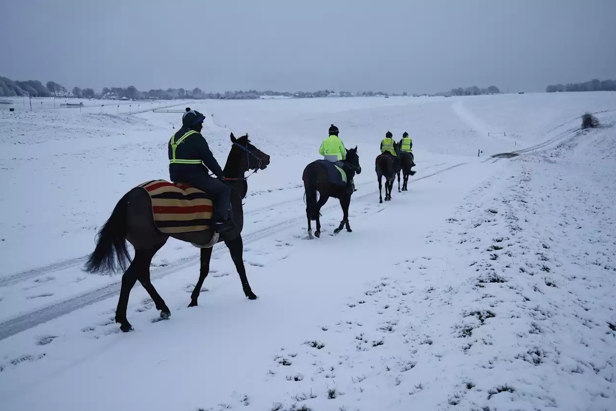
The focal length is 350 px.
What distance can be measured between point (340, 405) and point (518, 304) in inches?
126

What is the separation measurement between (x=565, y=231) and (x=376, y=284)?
644 cm

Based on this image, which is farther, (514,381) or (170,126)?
(170,126)

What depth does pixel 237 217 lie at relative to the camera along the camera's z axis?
19.2 ft

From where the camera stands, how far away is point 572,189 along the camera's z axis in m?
16.4

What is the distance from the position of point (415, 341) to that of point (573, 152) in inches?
1644

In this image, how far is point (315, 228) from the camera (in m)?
10.6

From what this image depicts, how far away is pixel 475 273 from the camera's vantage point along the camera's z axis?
21.9 ft

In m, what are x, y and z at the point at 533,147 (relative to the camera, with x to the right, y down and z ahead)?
(25.61, -6.57, 40.21)

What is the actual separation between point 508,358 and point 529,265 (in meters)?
3.42

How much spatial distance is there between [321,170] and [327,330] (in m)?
5.36

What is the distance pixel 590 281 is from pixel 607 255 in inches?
85.8

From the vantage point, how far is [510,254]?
23.9 feet

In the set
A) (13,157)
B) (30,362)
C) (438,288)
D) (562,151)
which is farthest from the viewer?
(562,151)

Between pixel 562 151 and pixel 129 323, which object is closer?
pixel 129 323

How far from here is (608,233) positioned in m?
9.74

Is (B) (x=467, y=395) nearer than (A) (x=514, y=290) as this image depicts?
Yes

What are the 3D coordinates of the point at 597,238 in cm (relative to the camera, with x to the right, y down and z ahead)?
(753, 86, 923)

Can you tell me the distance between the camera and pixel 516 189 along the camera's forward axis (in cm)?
1493

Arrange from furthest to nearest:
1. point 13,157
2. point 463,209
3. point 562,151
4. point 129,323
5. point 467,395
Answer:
1. point 562,151
2. point 13,157
3. point 463,209
4. point 129,323
5. point 467,395

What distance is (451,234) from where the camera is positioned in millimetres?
9820

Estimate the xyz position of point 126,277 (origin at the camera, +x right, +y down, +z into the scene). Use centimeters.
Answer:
(-257, 102, 500)

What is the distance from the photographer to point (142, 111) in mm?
70369
